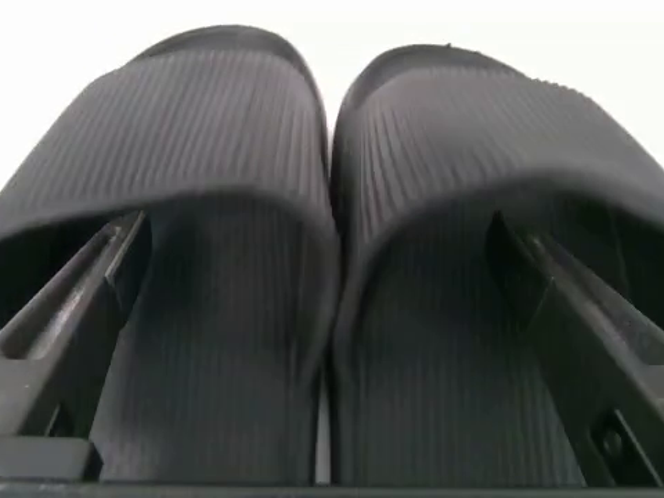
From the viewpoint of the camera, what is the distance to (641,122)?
1.001 ft

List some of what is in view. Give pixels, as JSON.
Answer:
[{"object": "black slippers", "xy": [264, 152]}]

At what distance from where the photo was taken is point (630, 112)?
0.995ft

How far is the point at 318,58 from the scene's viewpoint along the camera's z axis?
0.27 metres

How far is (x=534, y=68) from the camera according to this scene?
0.28 metres
